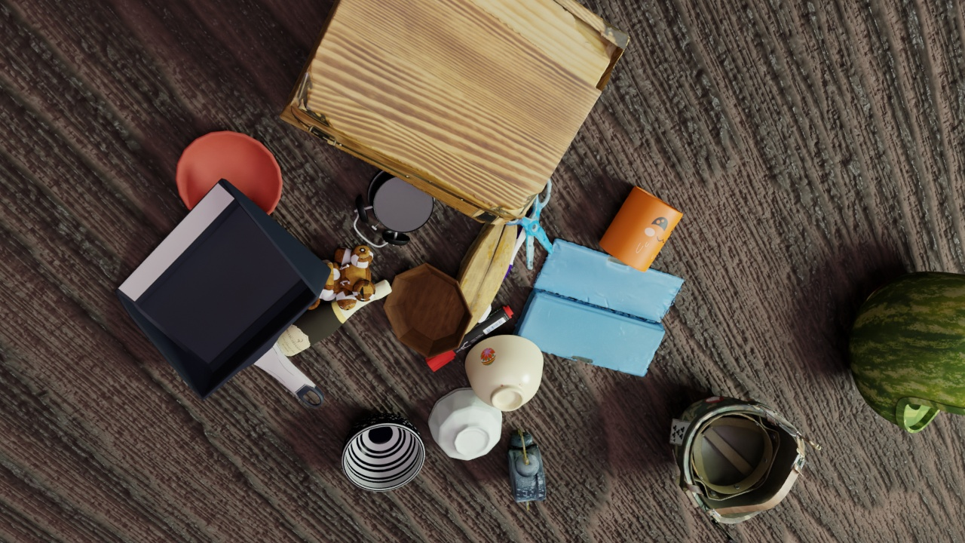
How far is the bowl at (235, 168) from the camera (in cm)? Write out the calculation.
Edges: (175, 178), (282, 178)
True size across the view ≈ 13.2 cm
Apparent size = 282 − 175 = 107 px
Focal length ≈ 690 px
Depth = focal length × true size ÷ apparent size = 690 × 13.2 ÷ 107 = 85.1 cm
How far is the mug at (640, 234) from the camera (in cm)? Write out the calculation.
Edges: (659, 198), (620, 261)
True size across the view ≈ 10.5 cm
Apparent size = √((659 − 620)² + (261 − 198)²) = 74 px
Depth = focal length × true size ÷ apparent size = 690 × 10.5 ÷ 74 = 97.9 cm
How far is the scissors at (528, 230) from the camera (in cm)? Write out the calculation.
Edges: (550, 180), (510, 265)
True size across the view ≈ 12.7 cm
Apparent size = √((550 − 510)² + (265 − 180)²) = 94 px
Depth = focal length × true size ÷ apparent size = 690 × 12.7 ÷ 94 = 93.2 cm
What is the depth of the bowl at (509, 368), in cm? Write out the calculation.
Edges: (464, 367), (543, 367)
True size across the view ≈ 11.5 cm
Apparent size = 543 − 464 = 79 px
Depth = focal length × true size ÷ apparent size = 690 × 11.5 ÷ 79 = 100.4 cm
